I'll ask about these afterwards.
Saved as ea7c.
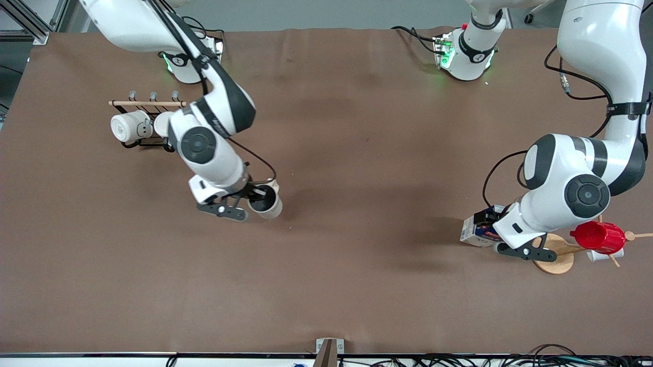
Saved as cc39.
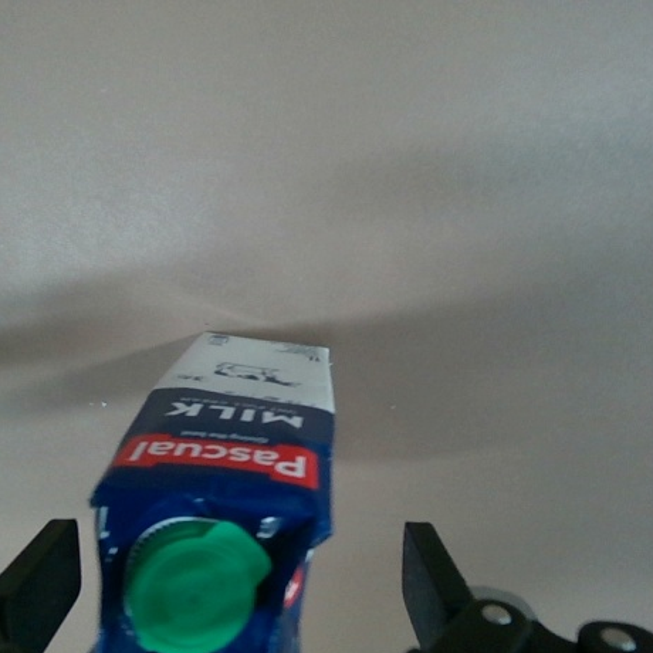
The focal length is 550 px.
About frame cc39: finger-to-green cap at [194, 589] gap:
3 cm
